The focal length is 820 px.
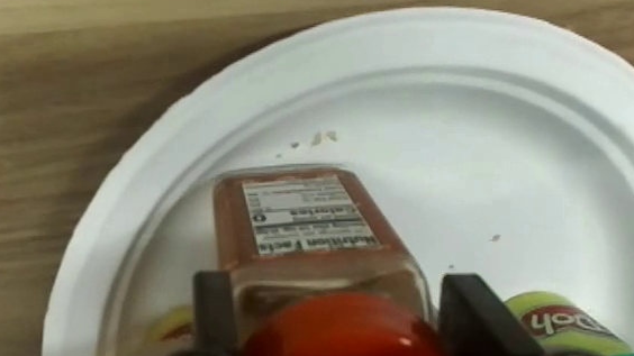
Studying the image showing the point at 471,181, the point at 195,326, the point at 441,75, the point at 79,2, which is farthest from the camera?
the point at 471,181

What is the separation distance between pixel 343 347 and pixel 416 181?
12.2 centimetres

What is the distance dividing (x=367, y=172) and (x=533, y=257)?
0.068 meters

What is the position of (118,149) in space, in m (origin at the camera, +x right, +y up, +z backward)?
(-0.057, 0.008, -0.232)

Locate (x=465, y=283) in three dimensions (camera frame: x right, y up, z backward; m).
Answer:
(0.028, -0.020, -0.163)

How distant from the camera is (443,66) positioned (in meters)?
0.234

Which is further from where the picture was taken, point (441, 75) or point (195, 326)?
point (441, 75)

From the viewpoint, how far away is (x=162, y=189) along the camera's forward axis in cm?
22.3

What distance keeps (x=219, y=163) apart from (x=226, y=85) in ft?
0.090

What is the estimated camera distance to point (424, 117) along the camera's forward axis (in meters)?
0.252

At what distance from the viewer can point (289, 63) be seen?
221mm

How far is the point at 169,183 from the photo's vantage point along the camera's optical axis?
0.223 metres

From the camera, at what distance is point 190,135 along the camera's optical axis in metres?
0.219

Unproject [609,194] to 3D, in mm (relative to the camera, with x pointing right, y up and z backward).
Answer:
(90, -6, -275)

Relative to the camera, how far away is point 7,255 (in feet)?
0.767

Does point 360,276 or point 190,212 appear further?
point 190,212

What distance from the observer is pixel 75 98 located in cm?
22.3

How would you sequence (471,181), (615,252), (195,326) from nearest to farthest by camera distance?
1. (195,326)
2. (471,181)
3. (615,252)

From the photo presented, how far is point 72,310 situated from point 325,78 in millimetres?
96

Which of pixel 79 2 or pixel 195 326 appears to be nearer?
pixel 195 326

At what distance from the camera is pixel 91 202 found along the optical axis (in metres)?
0.235

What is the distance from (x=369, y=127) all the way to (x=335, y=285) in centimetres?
8.4

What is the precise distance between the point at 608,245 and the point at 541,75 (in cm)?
7.6
